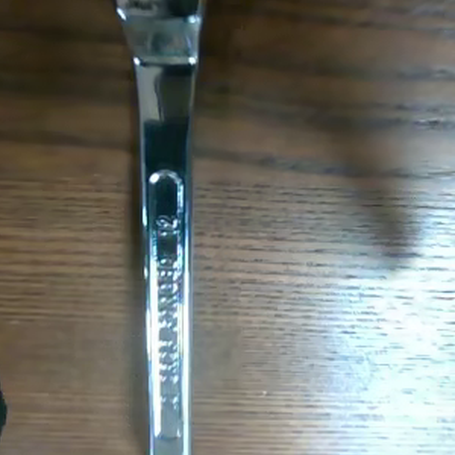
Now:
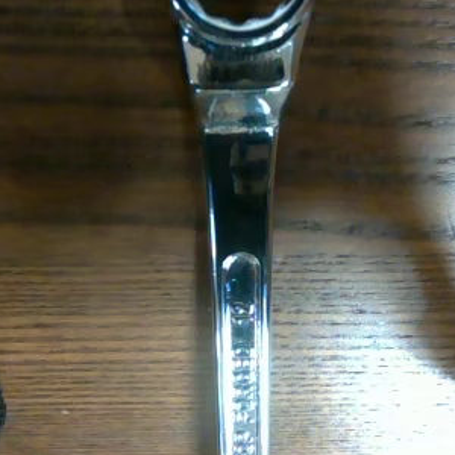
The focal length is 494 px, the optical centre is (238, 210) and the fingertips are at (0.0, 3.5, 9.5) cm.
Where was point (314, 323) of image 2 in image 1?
[234, 248]
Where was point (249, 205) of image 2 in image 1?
[172, 127]
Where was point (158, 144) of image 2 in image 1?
[101, 73]
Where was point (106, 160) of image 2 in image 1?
[56, 84]
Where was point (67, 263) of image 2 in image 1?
[20, 178]
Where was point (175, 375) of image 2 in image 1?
[113, 291]
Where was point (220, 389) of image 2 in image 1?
[148, 305]
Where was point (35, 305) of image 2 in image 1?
out of view
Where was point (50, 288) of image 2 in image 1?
[5, 201]
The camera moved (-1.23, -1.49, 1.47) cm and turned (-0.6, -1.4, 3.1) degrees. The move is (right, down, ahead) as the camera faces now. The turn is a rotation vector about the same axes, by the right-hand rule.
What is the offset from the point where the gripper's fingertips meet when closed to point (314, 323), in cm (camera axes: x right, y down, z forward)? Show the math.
Match in image 1: (234, 248)
Lens distortion: small
With the camera's turn undone = (234, 248) rotated by (0.6, 1.4, -3.1) degrees = (248, 243)
Parallax in y = 243 − 323 = -80 px
Pixels from centre = 243 − 210 = 33 px
Depth = (focal length × move down − pixels from centre × move ahead) / parallax = (494 × (-1.49) − 33 × 1.47) / (-80) = (-736.06 − 48.51) / (-80) = -784.57 / (-80) = 9.8 cm
Right of the camera = (x − centre x) × depth / focal length = (314 − 238) × 9.8 / 494 = 1.5 cm
Down from the camera = (y − centre y) × depth / focal length = (323 − 210) × 9.8 / 494 = 2.2 cm
From the fingertips = (right, down, depth) − fingertips = (1.5, 2.2, 9.8) − (0.0, 3.5, 9.5) = (1.5, -1.3, 0.3) cm
Is that point where the fingertips would close? maybe
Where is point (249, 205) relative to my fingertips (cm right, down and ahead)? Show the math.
Match in image 1: (172, 127)
Lens distortion: small
With the camera's turn undone = (172, 127) rotated by (0.6, 1.4, -3.1) degrees = (180, 125)
Parallax in y = 125 − 205 = -80 px
Pixels from centre = 125 − 210 = -85 px
Depth = (focal length × move down − pixels from centre × move ahead) / parallax = (494 × (-1.49) − (-85) × 1.47) / (-80) = (-736.06 − (-124.95)) / (-80) = -611.11 / (-80) = 7.6 cm
Right of the camera = (x − centre x) × depth / focal length = (249 − 238) × 7.6 / 494 = 0.2 cm
Down from the camera = (y − centre y) × depth / focal length = (205 − 210) × 7.6 / 494 = -0.1 cm
From the fingertips = (right, down, depth) − fingertips = (0.2, -0.1, 7.6) − (0.0, 3.5, 9.5) = (0.2, -3.6, -1.9) cm
Is that point where the fingertips would close? no
